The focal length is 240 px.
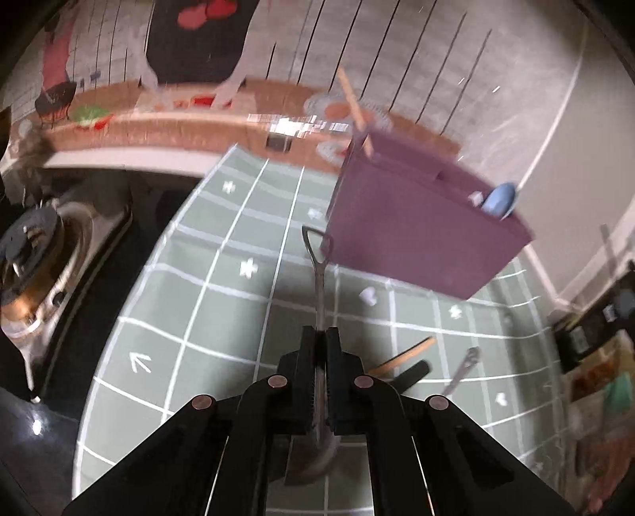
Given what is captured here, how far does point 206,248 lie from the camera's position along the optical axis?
18.7 centimetres

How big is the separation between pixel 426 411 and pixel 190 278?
0.560 ft

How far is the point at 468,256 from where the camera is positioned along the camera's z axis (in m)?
0.177

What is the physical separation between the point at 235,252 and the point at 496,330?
0.957ft

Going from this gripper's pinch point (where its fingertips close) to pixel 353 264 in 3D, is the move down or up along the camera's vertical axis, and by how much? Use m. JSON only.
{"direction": "up", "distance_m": 0.037}

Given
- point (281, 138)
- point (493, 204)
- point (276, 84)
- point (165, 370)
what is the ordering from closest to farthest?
point (165, 370) < point (493, 204) < point (276, 84) < point (281, 138)

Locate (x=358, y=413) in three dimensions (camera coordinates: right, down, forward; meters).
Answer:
(0.012, 0.044, 0.064)

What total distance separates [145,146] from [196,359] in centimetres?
33.7

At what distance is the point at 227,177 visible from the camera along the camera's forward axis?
244 mm

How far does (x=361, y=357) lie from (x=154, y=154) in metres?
0.360

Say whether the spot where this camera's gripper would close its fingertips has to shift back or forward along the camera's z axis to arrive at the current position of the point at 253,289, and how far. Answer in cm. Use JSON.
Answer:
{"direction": "forward", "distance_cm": 4.9}

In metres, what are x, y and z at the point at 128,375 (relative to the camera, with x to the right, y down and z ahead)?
(-0.118, 0.067, 0.106)

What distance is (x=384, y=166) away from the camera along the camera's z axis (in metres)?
0.137

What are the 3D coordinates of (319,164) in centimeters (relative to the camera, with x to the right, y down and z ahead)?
(0.1, -13.7, 30.3)

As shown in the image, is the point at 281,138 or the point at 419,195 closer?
the point at 419,195

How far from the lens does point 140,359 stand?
0.116m

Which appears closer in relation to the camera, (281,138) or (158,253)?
(158,253)

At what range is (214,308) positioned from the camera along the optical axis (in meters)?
0.161

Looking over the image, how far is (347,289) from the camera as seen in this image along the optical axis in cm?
20.4

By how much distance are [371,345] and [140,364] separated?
16.5 cm

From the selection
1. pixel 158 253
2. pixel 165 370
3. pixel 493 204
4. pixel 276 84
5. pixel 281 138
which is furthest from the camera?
pixel 281 138

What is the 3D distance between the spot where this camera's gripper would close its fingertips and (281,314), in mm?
52

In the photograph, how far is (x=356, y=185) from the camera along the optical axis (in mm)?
153

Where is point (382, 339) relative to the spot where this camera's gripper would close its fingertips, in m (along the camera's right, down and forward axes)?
(0.051, 0.022, 0.052)

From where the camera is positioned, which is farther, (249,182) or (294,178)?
(294,178)

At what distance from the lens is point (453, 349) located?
0.635ft

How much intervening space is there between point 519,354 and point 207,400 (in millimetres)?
324
